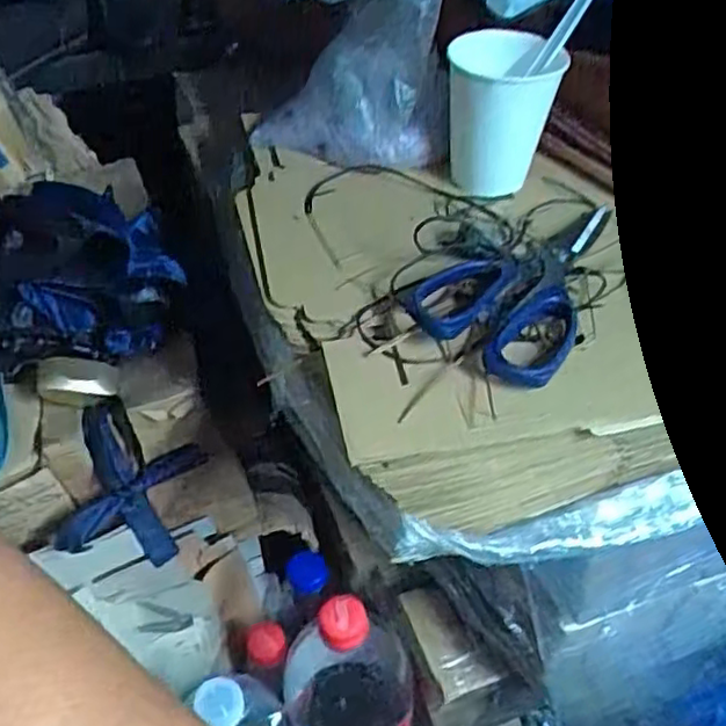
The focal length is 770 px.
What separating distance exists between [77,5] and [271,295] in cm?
48.2

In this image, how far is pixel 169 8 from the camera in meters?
0.72

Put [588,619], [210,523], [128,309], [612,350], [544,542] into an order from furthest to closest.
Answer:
[210,523], [128,309], [588,619], [612,350], [544,542]

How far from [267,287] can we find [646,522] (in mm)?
245

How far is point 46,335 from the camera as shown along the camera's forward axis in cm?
52.7

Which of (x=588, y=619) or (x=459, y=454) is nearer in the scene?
(x=459, y=454)

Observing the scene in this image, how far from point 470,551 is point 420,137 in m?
0.28

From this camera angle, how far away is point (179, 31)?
2.369ft

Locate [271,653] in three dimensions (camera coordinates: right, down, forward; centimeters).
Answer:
(-6.9, 22.2, 59.1)

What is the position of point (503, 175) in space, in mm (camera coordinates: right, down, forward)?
(94, -125, 515)

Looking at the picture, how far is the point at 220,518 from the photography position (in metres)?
0.60

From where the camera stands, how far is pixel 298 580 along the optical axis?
0.62 metres

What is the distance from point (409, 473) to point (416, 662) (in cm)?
25.8

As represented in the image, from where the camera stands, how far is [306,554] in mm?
624

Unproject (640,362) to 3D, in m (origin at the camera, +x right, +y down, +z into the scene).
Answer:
(0.147, 0.000, 0.408)

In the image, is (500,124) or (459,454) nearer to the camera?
(459,454)

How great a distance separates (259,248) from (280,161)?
8.7 centimetres

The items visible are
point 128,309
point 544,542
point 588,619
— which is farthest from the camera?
point 128,309

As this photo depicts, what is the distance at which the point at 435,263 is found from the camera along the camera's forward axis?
0.45 metres

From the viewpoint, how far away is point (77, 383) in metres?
0.51

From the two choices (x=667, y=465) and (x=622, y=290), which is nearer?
(x=667, y=465)

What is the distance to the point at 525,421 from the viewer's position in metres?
0.38

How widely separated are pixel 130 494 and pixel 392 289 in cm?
23.2
